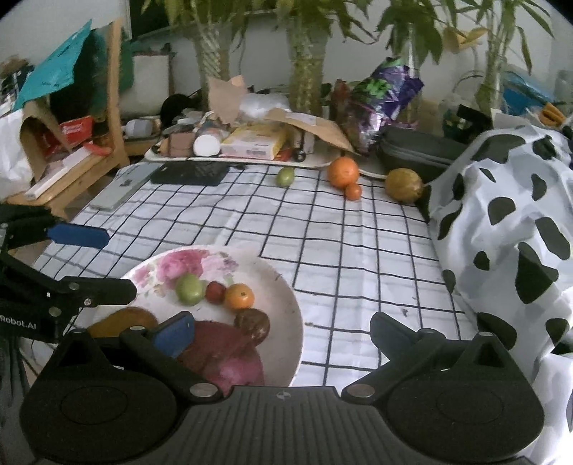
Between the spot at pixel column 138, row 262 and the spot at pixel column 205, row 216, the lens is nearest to the spot at pixel column 138, row 262.
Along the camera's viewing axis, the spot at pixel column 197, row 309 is 253 mm out.
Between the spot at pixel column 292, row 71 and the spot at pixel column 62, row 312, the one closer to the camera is the spot at pixel column 62, row 312.
